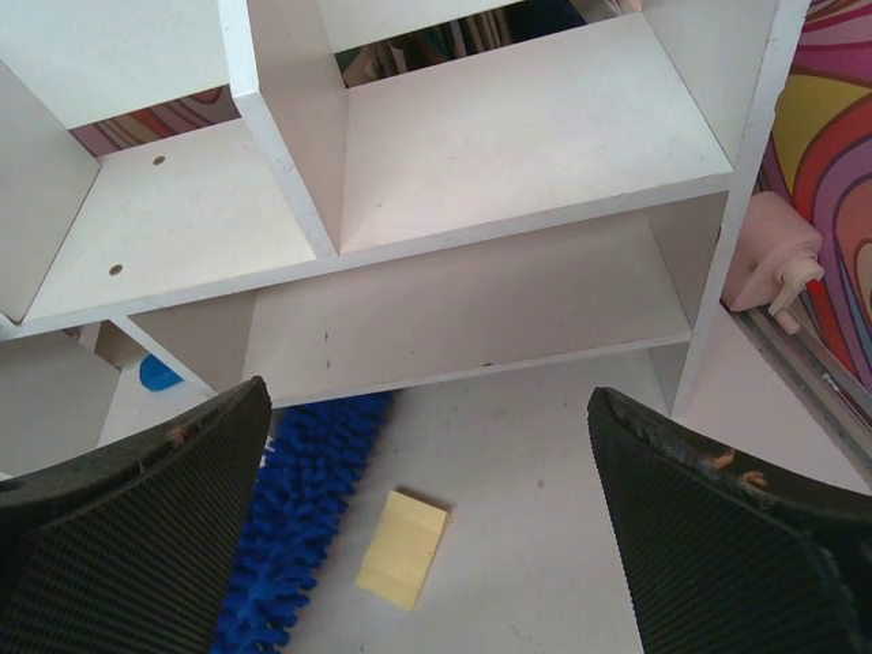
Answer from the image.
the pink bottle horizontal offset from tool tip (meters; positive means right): +0.27
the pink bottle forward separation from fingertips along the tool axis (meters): 0.23
